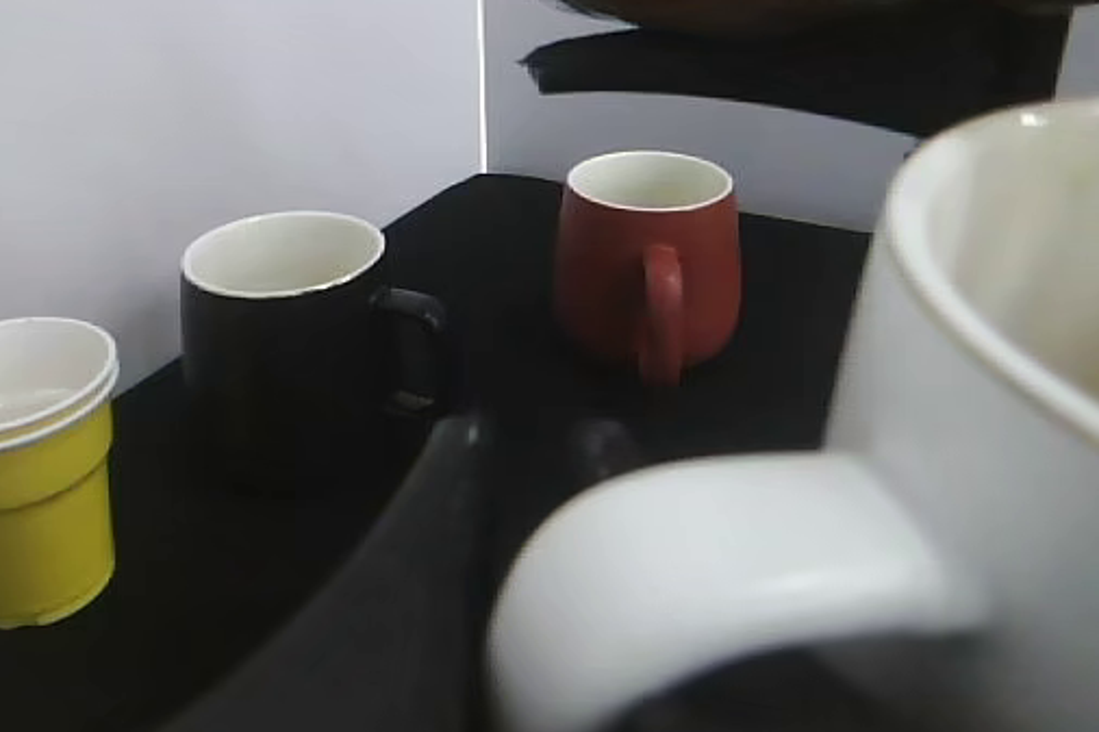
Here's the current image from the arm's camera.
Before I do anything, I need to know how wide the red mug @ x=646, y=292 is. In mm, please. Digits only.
84

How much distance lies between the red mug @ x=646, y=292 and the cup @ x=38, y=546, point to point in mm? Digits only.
248

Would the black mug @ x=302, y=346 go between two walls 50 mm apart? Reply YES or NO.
NO.

